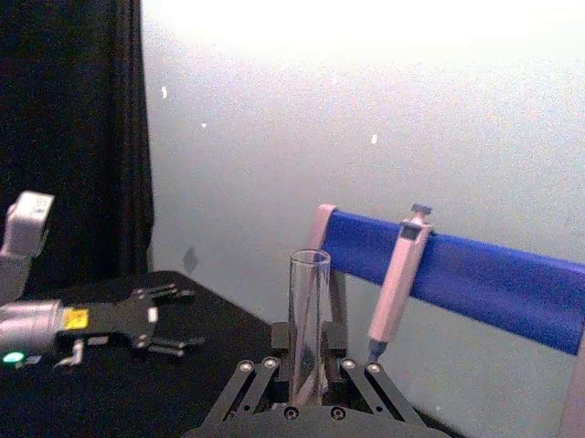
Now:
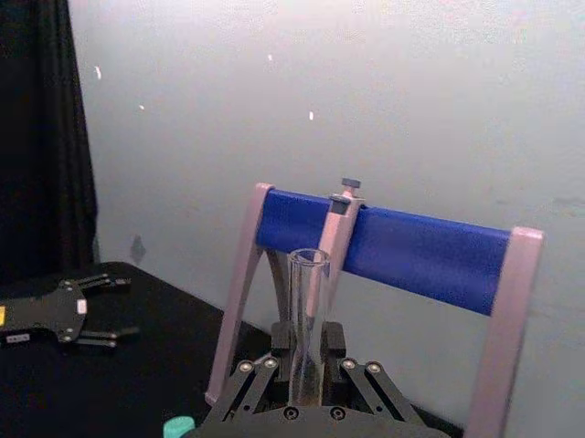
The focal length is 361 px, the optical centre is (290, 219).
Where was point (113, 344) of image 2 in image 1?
[181, 353]
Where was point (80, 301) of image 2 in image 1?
[151, 309]
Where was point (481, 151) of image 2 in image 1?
[554, 181]
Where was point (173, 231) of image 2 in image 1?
[227, 244]
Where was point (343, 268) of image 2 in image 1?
[410, 294]
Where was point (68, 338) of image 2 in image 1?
[141, 345]
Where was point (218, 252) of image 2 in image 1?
[271, 267]
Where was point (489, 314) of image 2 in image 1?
[575, 353]
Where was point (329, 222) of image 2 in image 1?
[399, 247]
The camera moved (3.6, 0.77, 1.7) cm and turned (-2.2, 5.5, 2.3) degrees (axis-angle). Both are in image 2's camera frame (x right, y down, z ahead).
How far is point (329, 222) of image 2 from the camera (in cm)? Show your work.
In image 1: (399, 247)
Lens distortion: small
Without the rotation = (399, 247) rotated by (2.2, -5.5, -2.3) degrees = (363, 229)
Shift in x = 363 − 329 = 34 px
Pixels from centre = 363 − 290 = 73 px
Depth = (focal length × move right − pixels from centre × move ahead) / shift = (361 × 3.6 − 73 × 1.7) / 34 = (1299.6 − 124.1) / 34 = 1175.5 / 34 = 34.6 cm
